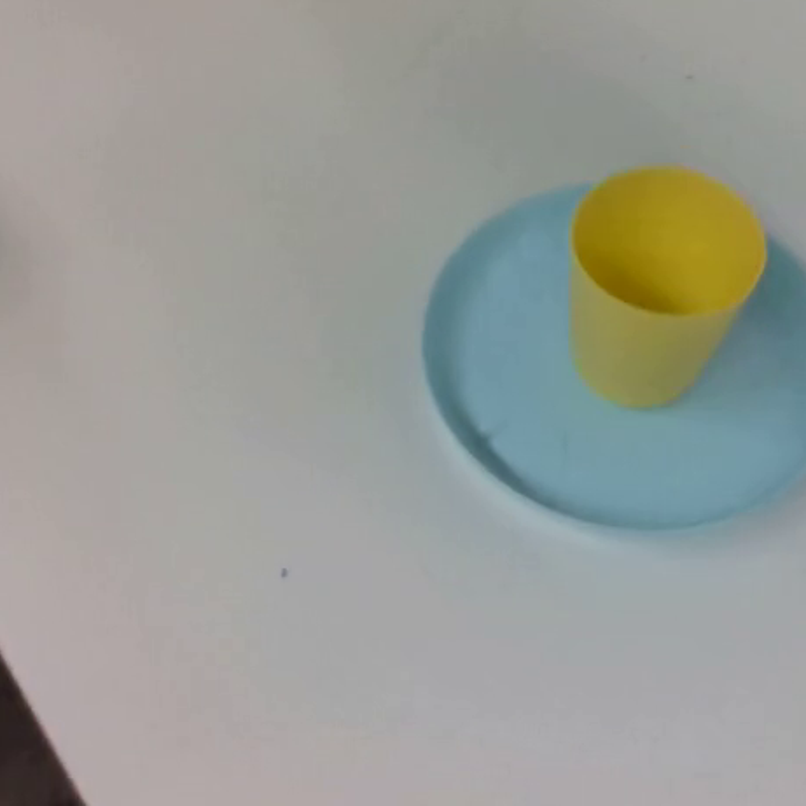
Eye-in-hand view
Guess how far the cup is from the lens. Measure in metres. 0.438 metres
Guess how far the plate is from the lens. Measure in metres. 0.441 metres
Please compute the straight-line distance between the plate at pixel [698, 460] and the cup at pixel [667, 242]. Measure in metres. 0.092 metres
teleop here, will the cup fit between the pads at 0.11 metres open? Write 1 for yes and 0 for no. 1
